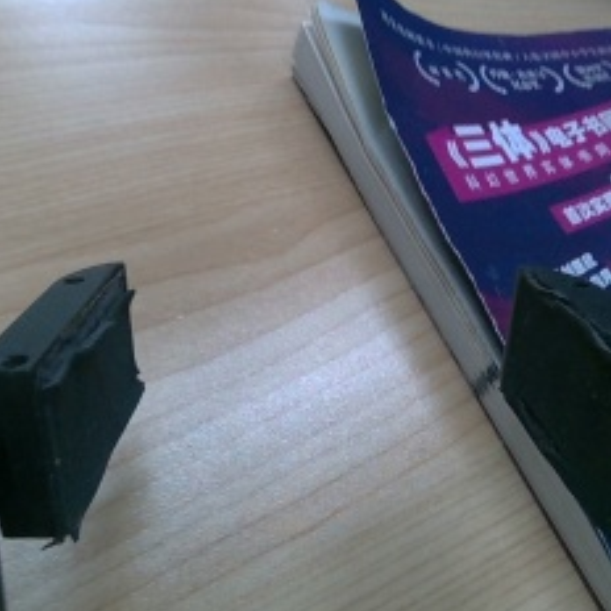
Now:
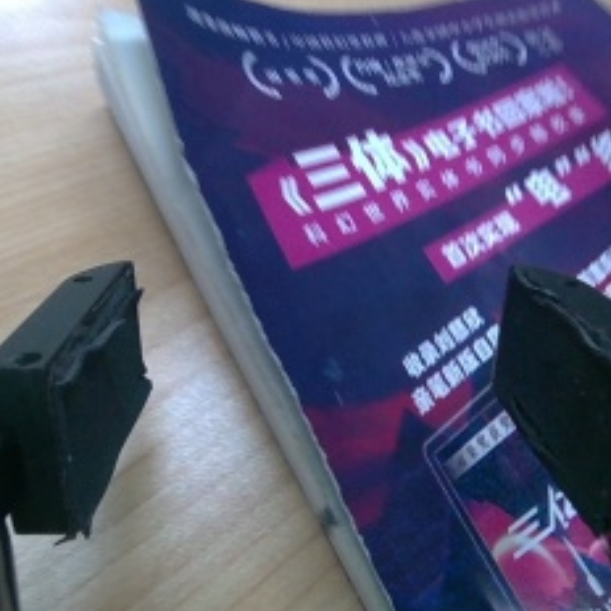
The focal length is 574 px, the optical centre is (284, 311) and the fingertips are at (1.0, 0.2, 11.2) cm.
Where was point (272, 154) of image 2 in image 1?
[439, 122]
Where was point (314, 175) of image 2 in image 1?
[468, 142]
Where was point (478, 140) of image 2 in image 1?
[587, 137]
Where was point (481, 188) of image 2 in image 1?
[591, 171]
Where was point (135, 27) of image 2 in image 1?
[342, 14]
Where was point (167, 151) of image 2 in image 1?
[368, 105]
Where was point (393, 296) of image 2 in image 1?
[529, 235]
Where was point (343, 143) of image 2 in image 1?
[486, 125]
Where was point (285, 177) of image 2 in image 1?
[449, 140]
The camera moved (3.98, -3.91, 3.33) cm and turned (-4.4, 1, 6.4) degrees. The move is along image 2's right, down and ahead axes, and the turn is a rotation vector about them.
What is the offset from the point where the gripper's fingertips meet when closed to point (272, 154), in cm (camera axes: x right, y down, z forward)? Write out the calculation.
Match in image 1: (439, 122)
Lens distortion: small
With the camera's turn undone = (439, 122) rotated by (4.4, -1, -6.4) degrees = (408, 57)
Shift in x = 408 - 272 = 136 px
Pixels from centre = 408 - 284 = 124 px
Depth = (focal length * move right - pixels from centre * move ahead) / shift = (574 * 3.98 - 124 * 3.33) / 136 = (2284.52 - 412.92) / 136 = 1871.6 / 136 = 13.8 cm
Right of the camera = (x - centre x) * depth / focal length = (272 - 284) * 13.8 / 574 = -0.3 cm
Down from the camera = (y - centre y) * depth / focal length = (154 - 311) * 13.8 / 574 = -3.8 cm
Offset = (right, down, depth) - fingertips = (-0.3, -3.8, 13.8) - (1.0, 0.2, 11.2) = (-1.3, -4.0, 2.6) cm
Between the fingers? no
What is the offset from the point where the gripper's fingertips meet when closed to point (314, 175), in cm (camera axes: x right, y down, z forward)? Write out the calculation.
Match in image 1: (468, 142)
Lens distortion: small
With the camera's turn undone = (468, 142) rotated by (4.4, -1, -6.4) degrees = (439, 74)
Shift in x = 439 - 314 = 125 px
Pixels from centre = 439 - 284 = 155 px
Depth = (focal length * move right - pixels from centre * move ahead) / shift = (574 * 3.98 - 155 * 3.33) / 125 = (2284.52 - 516.15) / 125 = 1768.37 / 125 = 14.1 cm
Right of the camera = (x - centre x) * depth / focal length = (314 - 284) * 14.1 / 574 = 0.7 cm
Down from the camera = (y - centre y) * depth / focal length = (175 - 311) * 14.1 / 574 = -3.3 cm
Offset = (right, down, depth) - fingertips = (0.7, -3.3, 14.1) - (1.0, 0.2, 11.2) = (-0.3, -3.5, 2.9) cm
Between the fingers? no
